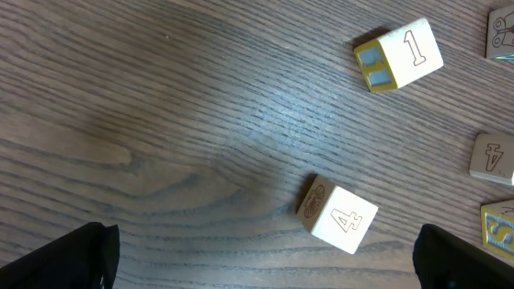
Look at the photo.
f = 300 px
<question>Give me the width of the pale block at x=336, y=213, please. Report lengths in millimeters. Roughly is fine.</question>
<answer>~39 mm.</answer>
